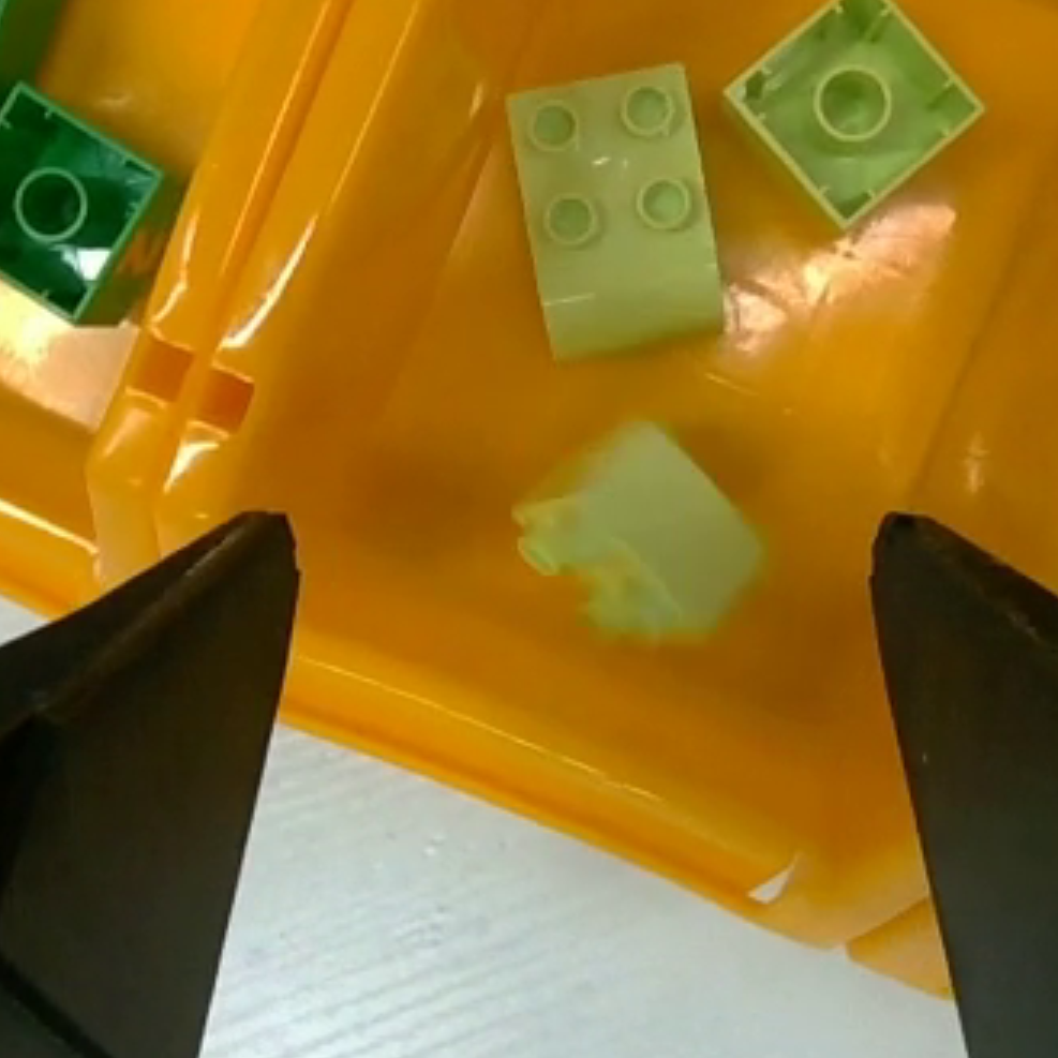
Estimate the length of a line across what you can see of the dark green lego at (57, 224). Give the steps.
True size ≈ 3.0 cm
Endpoints: (17, 287), (110, 141)
Apparent size = √((110 - 17)² + (287 - 141)²) = 173 px
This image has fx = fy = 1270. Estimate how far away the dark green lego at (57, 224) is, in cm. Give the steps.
Depth = focal length · true size / apparent size = 1270 · 3.0 / 173 = 22.0 cm
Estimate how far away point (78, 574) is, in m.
0.20
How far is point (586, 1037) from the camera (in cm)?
24.3
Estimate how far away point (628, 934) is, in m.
0.24
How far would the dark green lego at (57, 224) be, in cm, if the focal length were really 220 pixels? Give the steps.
Depth = focal length · true size / apparent size = 220 · 3.0 / 173 = 3.8 cm
